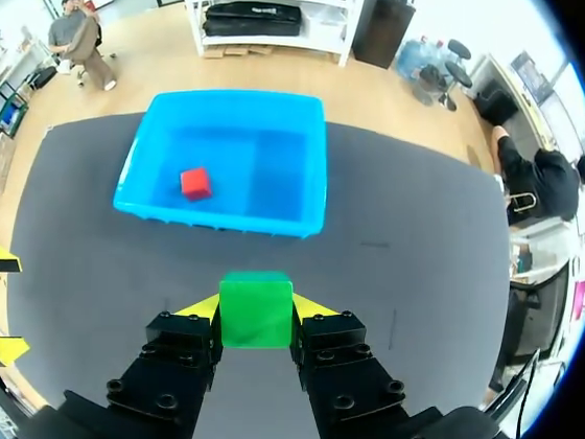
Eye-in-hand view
Q: depth of the point at [139, 228]
A: 24.8 centimeters
Q: What is the Euclidean distance between the point at [308, 44] and the point at [190, 121]?
A: 151.1 centimeters
Q: does the camera sit more than 17 centimeters from the point at [282, 128]
Reply YES or NO.
A: YES
Q: what depth is the green cube at [255, 308] at
A: 9.1 centimeters
Q: Estimate the distance from the camera to the point at [167, 137].
A: 27.3 centimeters
Q: How much is the distance from the point at [167, 137] to the green cube at [255, 308]?
A: 29.5 centimeters
